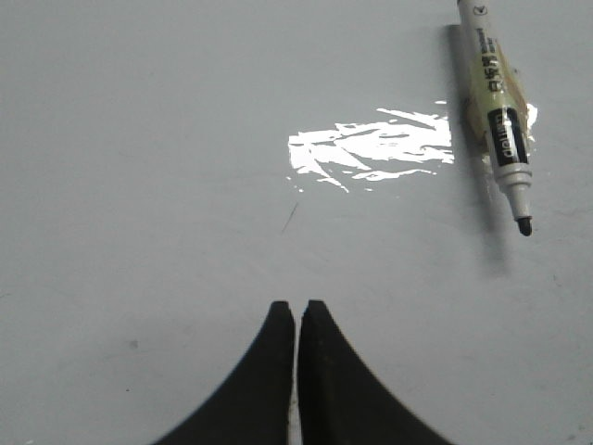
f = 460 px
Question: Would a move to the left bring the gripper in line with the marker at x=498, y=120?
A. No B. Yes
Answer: A. No

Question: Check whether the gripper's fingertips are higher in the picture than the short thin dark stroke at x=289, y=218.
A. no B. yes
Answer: A. no

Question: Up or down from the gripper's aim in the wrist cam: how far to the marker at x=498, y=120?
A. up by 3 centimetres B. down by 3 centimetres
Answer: A. up by 3 centimetres

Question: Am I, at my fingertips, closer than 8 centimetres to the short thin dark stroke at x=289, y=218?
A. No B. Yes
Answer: A. No

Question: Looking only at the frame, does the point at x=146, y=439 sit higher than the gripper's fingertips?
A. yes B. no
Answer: B. no

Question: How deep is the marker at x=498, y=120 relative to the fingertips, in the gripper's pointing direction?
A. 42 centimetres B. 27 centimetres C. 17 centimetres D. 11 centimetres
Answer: D. 11 centimetres

